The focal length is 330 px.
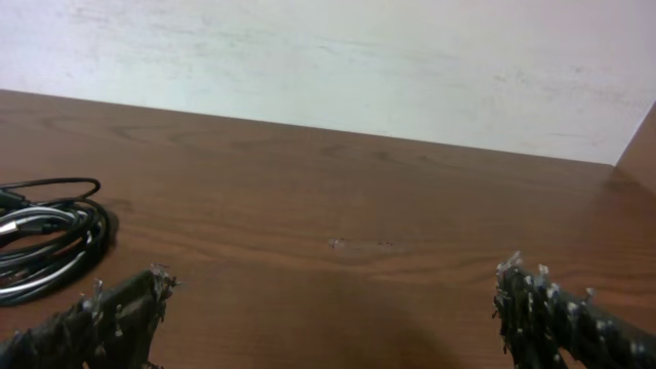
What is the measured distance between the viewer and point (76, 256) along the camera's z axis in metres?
0.279

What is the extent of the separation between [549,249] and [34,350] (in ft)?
1.517

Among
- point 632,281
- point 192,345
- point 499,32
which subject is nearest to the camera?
point 192,345

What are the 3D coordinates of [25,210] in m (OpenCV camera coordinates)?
(-0.282, 0.026, 0.310)

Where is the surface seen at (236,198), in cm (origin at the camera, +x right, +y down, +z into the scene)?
(-10.8, 1.9, 40.6)

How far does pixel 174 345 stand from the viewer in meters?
0.243

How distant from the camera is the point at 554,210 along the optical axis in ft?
1.527

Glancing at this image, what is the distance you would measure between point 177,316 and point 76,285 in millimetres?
93

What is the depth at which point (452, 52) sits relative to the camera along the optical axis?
0.540m

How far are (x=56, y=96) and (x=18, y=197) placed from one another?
38.8cm

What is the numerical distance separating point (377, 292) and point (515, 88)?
46.1cm

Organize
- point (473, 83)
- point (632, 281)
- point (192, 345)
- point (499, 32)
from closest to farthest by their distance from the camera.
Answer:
1. point (192, 345)
2. point (632, 281)
3. point (499, 32)
4. point (473, 83)

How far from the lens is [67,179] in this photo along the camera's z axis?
393 millimetres

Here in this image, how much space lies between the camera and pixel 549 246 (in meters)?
0.396

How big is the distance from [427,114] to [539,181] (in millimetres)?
212

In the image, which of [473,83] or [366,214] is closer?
[366,214]

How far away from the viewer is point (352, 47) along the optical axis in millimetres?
543

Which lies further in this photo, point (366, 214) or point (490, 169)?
point (490, 169)

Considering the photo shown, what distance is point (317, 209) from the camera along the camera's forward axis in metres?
0.405

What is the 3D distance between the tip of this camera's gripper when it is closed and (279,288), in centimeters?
21.7

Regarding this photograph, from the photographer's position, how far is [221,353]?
24.4 cm

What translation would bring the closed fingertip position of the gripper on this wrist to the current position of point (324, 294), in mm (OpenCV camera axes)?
(0, 66, 205)

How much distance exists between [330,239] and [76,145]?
0.392 m

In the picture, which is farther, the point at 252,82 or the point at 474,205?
the point at 252,82

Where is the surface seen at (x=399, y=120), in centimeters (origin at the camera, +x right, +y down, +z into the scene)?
(13.4, -11.3, 60.3)

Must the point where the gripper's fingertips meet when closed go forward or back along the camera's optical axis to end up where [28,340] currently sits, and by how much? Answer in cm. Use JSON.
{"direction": "back", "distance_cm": 3.8}

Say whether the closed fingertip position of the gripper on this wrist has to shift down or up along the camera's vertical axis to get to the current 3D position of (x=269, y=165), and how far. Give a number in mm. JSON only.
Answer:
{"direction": "up", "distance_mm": 60}
